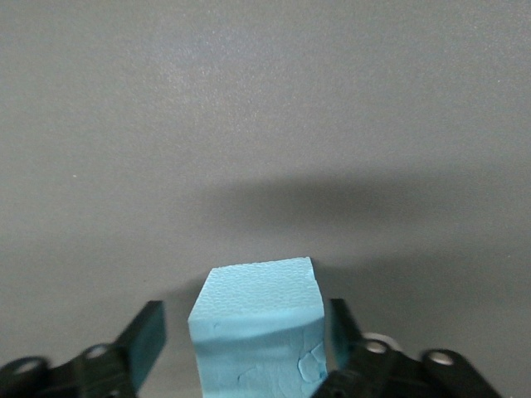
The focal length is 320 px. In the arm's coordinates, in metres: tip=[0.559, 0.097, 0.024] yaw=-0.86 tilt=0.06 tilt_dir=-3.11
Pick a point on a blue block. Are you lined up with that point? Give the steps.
Blue block: at (258, 324)
Where the gripper would land: (247, 324)
Offset right in the image ≈ 0.008 m
Offset up in the image ≈ 0.017 m
Image right, in the arm's axes = (cos(yaw), sin(yaw)) = (cos(-0.86), sin(-0.86)) = (0.652, -0.758)
Image up, in the arm's axes = (-sin(yaw), cos(yaw)) = (0.758, 0.652)
Move = offset right × image right + offset up × image up = 0.008 × (0.652, -0.758) + 0.017 × (0.758, 0.652) = (0.018, 0.005) m
Target = tip + move = (0.559, 0.097) + (0.018, 0.005) = (0.577, 0.102) m
Length of the move = √(0.018² + 0.005²) = 0.019 m
Lined up (within 0.02 m)? 0.019 < 0.02, so yes
